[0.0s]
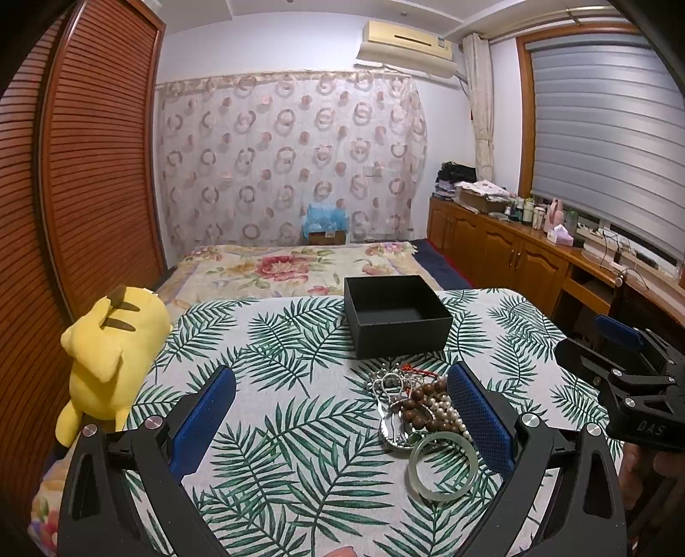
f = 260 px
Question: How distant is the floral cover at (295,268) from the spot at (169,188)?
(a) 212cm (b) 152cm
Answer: (b) 152cm

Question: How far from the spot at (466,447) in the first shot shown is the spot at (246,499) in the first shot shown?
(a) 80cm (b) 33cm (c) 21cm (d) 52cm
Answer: (c) 21cm

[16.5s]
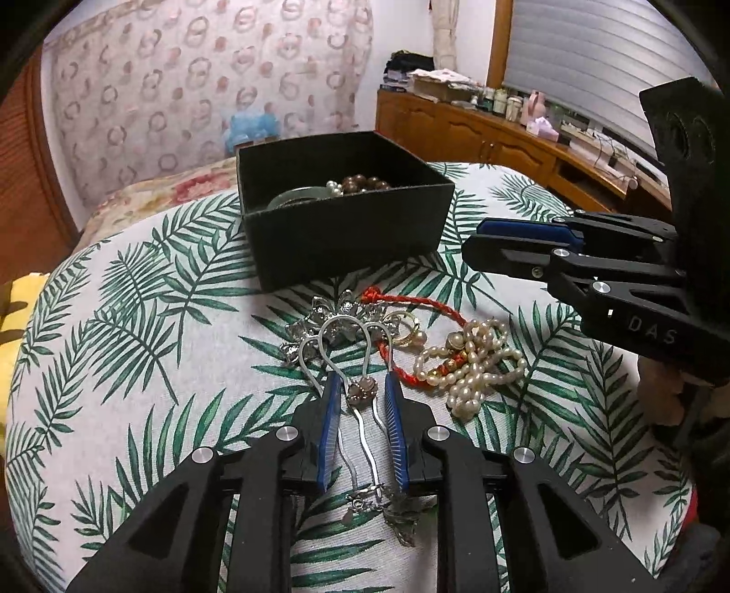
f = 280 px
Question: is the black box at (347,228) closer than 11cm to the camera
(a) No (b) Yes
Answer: (a) No

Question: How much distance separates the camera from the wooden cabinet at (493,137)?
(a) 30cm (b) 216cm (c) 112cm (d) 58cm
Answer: (c) 112cm

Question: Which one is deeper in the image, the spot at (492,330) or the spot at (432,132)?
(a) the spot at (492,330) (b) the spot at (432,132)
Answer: (b) the spot at (432,132)

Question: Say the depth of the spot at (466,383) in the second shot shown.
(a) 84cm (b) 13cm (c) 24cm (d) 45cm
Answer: (b) 13cm

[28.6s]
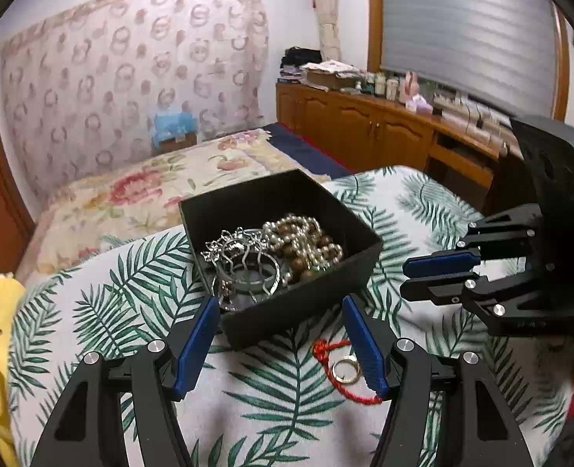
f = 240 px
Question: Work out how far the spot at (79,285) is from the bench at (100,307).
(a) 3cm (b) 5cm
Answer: (b) 5cm

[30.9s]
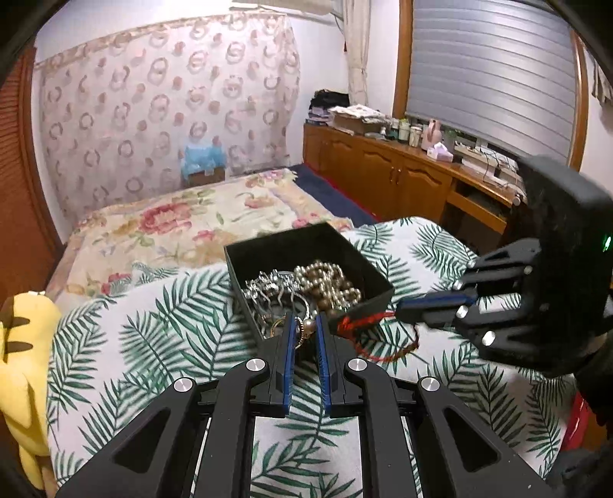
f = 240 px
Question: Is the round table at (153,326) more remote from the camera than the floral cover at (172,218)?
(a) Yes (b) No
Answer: (b) No

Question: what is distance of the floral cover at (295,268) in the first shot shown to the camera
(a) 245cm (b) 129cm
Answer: (b) 129cm

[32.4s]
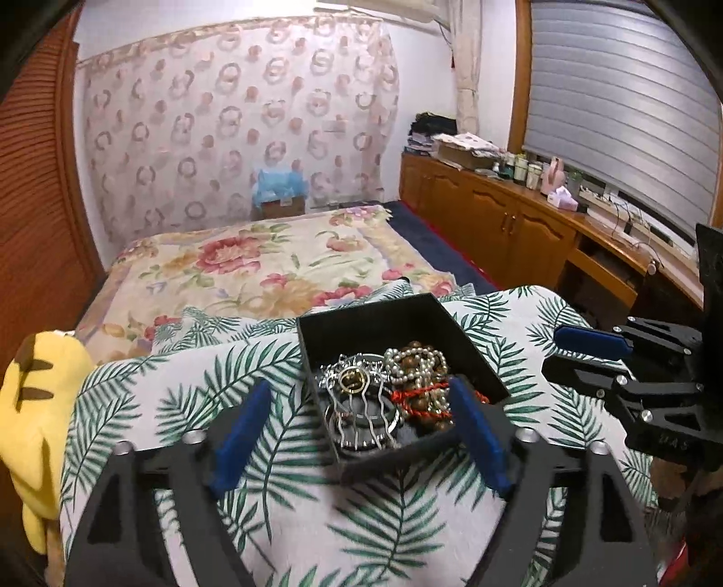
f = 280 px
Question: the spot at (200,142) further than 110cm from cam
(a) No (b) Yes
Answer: (b) Yes

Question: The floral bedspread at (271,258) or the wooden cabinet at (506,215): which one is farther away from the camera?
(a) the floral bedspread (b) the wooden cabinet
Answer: (b) the wooden cabinet

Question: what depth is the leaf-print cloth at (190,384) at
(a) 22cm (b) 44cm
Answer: (a) 22cm

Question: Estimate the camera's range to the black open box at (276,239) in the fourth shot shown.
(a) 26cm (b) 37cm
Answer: (a) 26cm

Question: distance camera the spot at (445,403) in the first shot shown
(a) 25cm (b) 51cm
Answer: (a) 25cm

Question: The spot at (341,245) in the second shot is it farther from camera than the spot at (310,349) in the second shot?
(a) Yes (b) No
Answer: (a) Yes

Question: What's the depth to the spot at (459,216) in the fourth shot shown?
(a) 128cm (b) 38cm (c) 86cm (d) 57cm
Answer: (a) 128cm

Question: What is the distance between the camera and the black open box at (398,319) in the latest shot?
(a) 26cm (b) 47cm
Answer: (a) 26cm

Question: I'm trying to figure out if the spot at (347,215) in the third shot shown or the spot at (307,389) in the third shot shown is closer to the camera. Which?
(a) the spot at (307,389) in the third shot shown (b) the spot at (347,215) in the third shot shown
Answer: (a) the spot at (307,389) in the third shot shown

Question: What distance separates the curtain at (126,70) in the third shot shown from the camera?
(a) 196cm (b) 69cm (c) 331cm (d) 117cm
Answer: (d) 117cm

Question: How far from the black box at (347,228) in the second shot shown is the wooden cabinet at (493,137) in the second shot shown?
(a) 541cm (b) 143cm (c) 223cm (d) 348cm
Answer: (b) 143cm

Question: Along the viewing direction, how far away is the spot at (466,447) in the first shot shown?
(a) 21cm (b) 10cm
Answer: (a) 21cm

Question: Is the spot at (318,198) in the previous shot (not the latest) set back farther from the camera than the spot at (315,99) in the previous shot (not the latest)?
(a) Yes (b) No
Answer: (b) No

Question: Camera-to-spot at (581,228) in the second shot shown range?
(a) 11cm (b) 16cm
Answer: (a) 11cm

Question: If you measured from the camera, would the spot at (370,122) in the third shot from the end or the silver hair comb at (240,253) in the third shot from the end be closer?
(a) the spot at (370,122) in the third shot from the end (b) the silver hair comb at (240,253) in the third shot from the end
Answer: (b) the silver hair comb at (240,253) in the third shot from the end

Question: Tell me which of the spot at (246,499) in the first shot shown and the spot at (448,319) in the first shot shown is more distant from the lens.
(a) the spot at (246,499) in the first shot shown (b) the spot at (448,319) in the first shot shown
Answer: (b) the spot at (448,319) in the first shot shown

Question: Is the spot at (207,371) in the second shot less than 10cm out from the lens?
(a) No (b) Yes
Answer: (a) No

